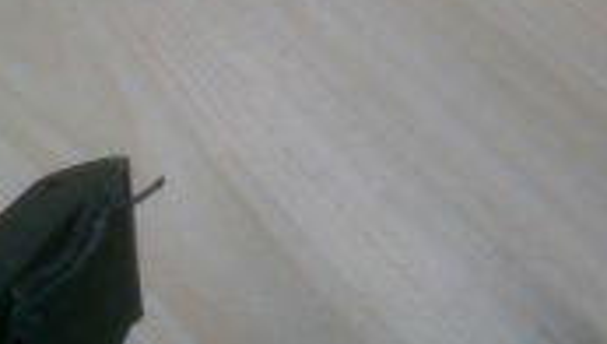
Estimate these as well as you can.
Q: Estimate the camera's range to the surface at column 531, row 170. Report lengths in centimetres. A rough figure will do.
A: 14 centimetres.
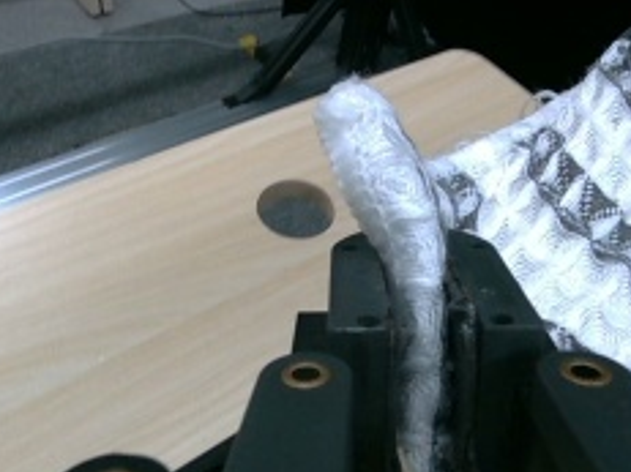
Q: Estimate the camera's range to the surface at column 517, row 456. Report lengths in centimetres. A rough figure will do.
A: 8 centimetres.
